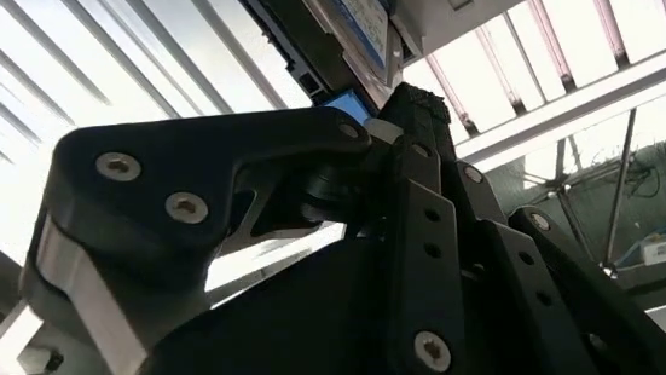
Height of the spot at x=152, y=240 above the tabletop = 28.1cm
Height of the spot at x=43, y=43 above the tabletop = 0.0cm
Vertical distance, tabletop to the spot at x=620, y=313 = 26.5cm
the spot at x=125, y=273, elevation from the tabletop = 28.2cm
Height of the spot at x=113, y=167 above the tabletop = 27.0cm
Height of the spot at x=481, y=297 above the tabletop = 26.8cm
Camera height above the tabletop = 32.9cm
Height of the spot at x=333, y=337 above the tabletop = 28.7cm
